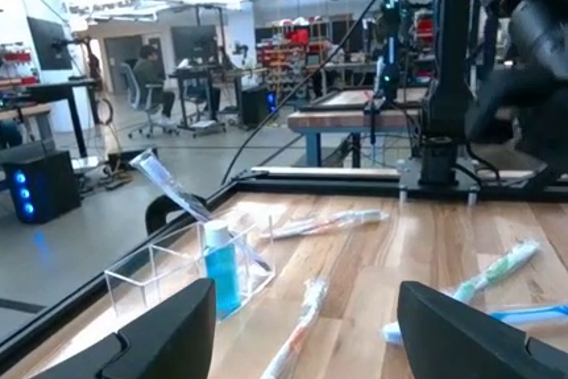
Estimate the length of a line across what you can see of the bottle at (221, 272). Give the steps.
True span ≈ 9.9 cm
Endpoints: (215, 220), (227, 316)
Span in pixels = √((227 - 215)² + (316 - 220)²) = 97 px
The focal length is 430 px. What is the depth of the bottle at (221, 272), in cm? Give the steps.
Depth = focal length × true span / span in pixels = 430 × 9.9 / 97 = 43.9 cm
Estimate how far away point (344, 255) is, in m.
0.553
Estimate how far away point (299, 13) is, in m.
4.632
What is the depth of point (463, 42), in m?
0.615
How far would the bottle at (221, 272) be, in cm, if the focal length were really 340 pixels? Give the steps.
Depth = focal length × true span / span in pixels = 340 × 9.9 / 97 = 34.7 cm
